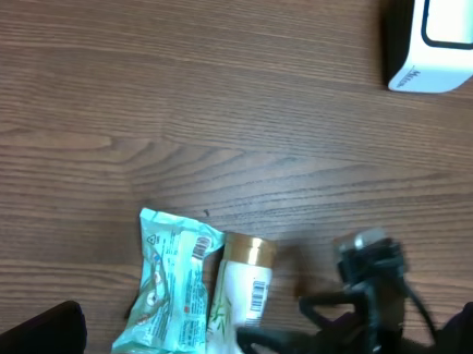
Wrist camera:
Prompt: With respect to the gripper, is the teal packet located on the left or on the right? Answer in a sentence.
Response: To bring the tool in line with the teal packet, nudge it left.

Prompt: From the camera, how far is the teal packet? Answer in a sentence.
Response: The range from the camera to the teal packet is 31.1 centimeters.

